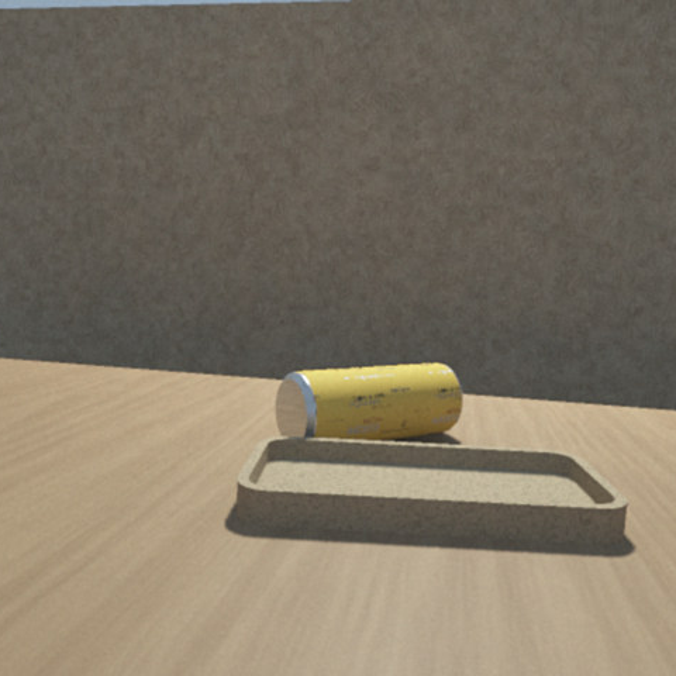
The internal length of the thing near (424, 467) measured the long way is 0.182 meters.
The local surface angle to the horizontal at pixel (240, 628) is 0 deg.
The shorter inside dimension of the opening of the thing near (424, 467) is 0.085 meters.
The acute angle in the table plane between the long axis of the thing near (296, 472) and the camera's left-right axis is 3 deg.
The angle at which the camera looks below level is 6 deg.
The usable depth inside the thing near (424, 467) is 0.012 meters.
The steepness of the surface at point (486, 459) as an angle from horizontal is 90 deg.
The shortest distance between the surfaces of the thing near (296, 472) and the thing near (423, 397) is 0.008 meters.
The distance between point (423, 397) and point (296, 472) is 0.123 meters.
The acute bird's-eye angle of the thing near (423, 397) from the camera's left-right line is 32 deg.
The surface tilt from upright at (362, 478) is 90 deg.
